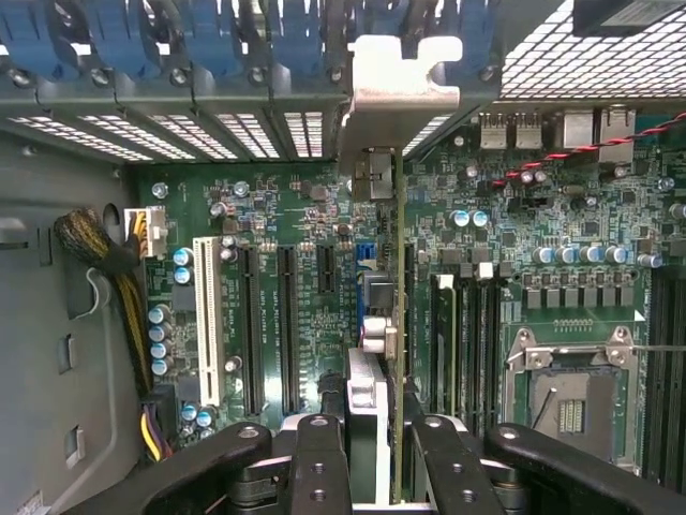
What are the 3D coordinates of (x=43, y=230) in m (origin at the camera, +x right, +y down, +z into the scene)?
(-0.109, -0.012, 0.152)

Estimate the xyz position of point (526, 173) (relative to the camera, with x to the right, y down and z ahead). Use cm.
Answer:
(9.3, -4.5, 21.2)

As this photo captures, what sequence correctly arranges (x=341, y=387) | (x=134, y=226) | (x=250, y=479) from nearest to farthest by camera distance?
(x=250, y=479)
(x=341, y=387)
(x=134, y=226)

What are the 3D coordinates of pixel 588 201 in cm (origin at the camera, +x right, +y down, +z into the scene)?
(12.7, -3.2, 21.5)

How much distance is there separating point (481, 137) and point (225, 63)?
0.143m

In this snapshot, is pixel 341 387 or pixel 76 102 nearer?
pixel 76 102

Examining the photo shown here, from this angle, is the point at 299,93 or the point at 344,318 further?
the point at 344,318

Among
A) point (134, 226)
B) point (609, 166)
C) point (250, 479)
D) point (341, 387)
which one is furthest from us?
point (609, 166)

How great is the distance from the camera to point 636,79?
163 mm

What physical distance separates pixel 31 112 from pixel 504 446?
5.97 inches

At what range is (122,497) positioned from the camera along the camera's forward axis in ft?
0.255

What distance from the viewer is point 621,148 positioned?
0.642 feet

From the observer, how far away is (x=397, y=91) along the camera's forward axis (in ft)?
0.317

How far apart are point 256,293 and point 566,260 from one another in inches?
6.44

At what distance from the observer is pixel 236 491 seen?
0.094 meters

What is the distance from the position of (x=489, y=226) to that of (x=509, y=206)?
0.015 meters

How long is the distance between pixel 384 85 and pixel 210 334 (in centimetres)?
15.8

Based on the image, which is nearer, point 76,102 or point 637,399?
point 76,102

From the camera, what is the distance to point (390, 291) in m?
0.139

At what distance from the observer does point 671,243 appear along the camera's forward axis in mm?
227

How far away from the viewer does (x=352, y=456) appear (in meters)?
0.121

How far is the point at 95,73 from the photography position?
107 mm

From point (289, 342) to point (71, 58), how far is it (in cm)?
15.9
